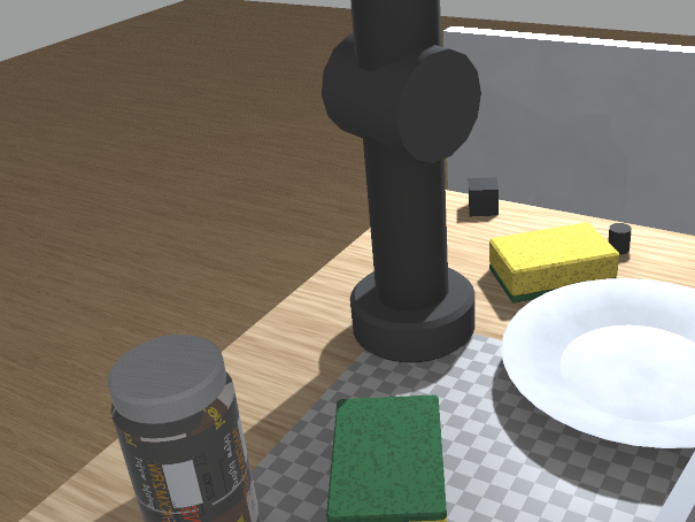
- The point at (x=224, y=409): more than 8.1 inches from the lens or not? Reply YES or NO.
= YES
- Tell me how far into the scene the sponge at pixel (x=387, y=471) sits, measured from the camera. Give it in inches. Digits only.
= 18.0
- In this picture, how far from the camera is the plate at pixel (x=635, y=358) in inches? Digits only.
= 22.7
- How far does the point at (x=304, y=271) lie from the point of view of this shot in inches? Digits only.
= 102.6
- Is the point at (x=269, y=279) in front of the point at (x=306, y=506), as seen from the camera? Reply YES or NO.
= NO
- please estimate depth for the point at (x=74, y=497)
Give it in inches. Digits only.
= 20.6
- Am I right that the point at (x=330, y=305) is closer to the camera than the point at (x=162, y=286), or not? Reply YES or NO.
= YES
